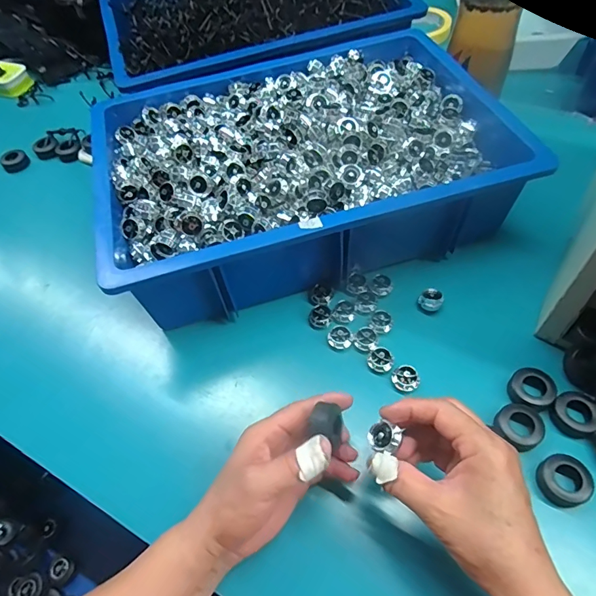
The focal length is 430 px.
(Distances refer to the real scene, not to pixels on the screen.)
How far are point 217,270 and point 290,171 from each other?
136 mm

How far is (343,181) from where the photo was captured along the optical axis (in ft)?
1.468

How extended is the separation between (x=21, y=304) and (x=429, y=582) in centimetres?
52.0

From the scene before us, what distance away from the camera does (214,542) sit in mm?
290

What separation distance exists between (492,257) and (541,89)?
0.377 m

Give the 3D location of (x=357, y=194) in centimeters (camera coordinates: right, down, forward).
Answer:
(6.2, -10.9, 44.9)

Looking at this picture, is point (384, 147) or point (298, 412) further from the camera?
point (384, 147)

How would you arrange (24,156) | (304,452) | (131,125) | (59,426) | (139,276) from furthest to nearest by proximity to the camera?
(24,156) > (131,125) > (59,426) > (139,276) > (304,452)

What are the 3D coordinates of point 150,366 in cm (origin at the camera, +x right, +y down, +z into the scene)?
(-15.2, 7.1, 44.1)

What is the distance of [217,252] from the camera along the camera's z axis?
14.79 inches

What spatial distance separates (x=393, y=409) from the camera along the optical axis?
0.307 metres

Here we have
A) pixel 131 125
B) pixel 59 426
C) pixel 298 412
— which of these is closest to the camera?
pixel 298 412

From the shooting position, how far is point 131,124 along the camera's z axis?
561mm

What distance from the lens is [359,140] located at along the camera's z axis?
477mm

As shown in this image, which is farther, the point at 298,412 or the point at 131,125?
the point at 131,125

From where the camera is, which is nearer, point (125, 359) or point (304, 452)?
point (304, 452)

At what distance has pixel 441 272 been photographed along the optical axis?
0.493 m

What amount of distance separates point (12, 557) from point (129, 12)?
0.885 m

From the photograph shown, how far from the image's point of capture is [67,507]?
2.007 ft

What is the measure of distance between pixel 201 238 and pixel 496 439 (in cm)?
30.2

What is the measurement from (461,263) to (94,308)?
0.433 metres

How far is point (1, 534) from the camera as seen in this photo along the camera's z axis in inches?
23.19

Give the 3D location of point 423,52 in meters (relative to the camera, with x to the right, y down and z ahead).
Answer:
(0.179, -0.351, 0.609)
